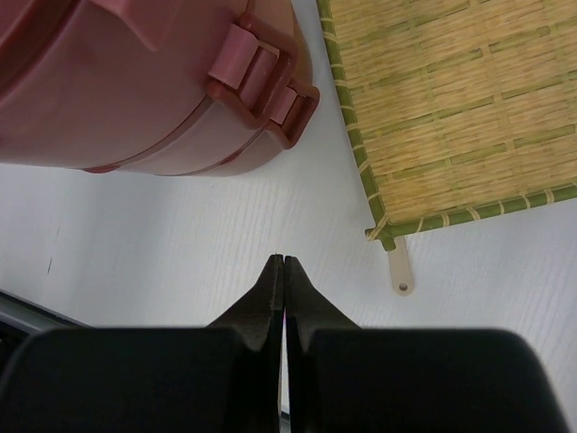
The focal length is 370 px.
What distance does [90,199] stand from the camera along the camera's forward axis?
0.338m

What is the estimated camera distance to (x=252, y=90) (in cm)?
14.0

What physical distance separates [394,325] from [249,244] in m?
0.132

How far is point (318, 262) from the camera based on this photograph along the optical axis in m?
0.295

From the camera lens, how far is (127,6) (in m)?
0.079

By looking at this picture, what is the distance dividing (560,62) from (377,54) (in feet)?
0.395

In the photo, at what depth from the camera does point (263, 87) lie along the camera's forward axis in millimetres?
146

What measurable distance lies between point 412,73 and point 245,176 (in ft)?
0.488

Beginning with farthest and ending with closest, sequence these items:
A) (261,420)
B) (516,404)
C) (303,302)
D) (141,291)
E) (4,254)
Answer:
(4,254)
(141,291)
(303,302)
(261,420)
(516,404)

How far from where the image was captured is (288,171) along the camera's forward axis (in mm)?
295

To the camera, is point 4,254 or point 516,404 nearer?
point 516,404

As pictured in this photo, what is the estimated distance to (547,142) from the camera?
0.249 metres

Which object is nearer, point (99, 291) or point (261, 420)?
point (261, 420)

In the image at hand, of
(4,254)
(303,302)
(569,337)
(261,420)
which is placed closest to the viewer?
(261,420)

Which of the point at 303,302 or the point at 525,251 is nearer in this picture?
the point at 303,302

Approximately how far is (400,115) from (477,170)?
2.64 inches

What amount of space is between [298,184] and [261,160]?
0.038 m

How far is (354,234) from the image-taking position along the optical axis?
287 mm

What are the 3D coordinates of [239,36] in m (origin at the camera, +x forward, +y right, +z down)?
(0.123, -0.017, -0.060)

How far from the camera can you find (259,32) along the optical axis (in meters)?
0.128

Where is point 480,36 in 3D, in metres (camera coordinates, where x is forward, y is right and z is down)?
(0.255, 0.134, -0.126)

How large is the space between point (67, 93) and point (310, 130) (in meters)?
0.214

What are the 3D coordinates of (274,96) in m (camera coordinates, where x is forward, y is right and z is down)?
(0.148, -0.005, -0.048)
